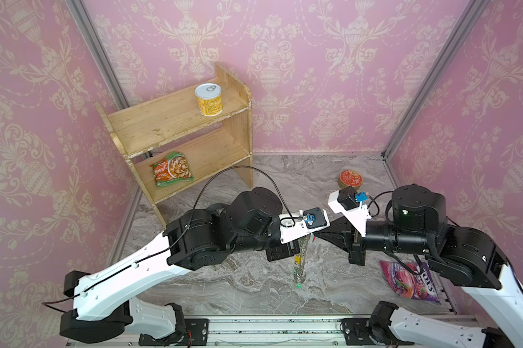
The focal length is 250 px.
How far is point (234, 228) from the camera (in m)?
0.375
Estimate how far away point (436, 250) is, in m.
0.394
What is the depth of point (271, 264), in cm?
88.6
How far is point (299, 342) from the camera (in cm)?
73.5
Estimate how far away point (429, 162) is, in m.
0.985
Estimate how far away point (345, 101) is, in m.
1.050
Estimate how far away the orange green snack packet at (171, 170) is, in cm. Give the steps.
Edges: (153, 174), (189, 165)
Actual size ≈ 12.4 cm
Size in pixels = √((189 − 153)² + (174 − 165)²) = 37 px
Distance = focal length × actual size ÷ size in pixels = 250 × 12.4 ÷ 37 = 83.8 cm
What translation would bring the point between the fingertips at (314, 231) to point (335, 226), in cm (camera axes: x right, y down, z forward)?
3.2, -2.1, -4.3
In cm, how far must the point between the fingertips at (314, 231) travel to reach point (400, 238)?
16.3
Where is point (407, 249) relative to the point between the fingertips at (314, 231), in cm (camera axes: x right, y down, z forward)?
13.5, 0.7, -10.7
